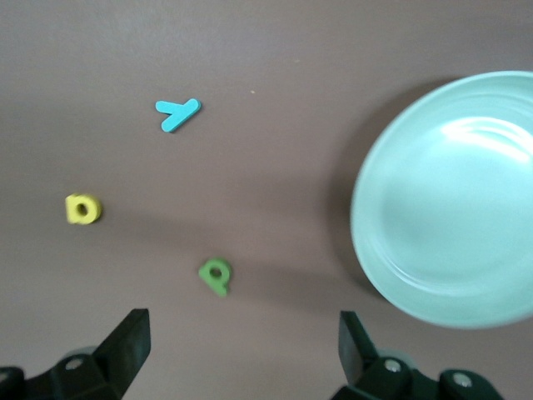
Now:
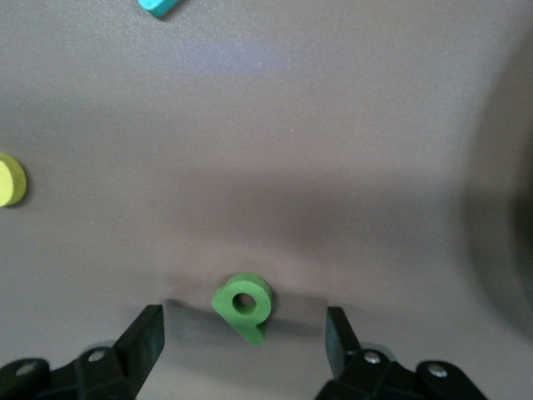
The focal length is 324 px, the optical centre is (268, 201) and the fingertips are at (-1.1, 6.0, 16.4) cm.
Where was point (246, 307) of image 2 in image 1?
[216, 275]
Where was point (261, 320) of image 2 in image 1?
[225, 282]
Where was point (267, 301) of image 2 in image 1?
[227, 272]
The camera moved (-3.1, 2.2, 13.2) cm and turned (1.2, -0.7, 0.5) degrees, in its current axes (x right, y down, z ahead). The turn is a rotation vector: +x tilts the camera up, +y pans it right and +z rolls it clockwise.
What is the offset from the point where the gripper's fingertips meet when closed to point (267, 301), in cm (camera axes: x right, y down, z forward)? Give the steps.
In image 1: (227, 272)
Lens distortion: small
Without the rotation = (227, 272) rotated by (-1.2, 0.7, -0.5) degrees = (231, 279)
Parallax in x = 231 − 267 = -36 px
Pixels from centre = 231 − 268 = -37 px
Depth = (focal length × move right − pixels from centre × move ahead) ÷ parallax = (324 × (-3.1) − (-37) × 13.2) ÷ (-36) = (-1004.4 − (-488.4)) ÷ (-36) = -516 ÷ (-36) = 14.3 cm
Right of the camera = (x − centre x) × depth ÷ focal length = (267 − 268) × 14.3 ÷ 324 = 0.0 cm
Down from the camera = (y − centre y) × depth ÷ focal length = (301 − 201) × 14.3 ÷ 324 = 4.4 cm
Offset = (right, down, depth) − fingertips = (0.0, 4.4, 14.3) − (-1.1, 6.0, 16.4) = (1.1, -1.6, -2.1) cm
Between the fingers? maybe
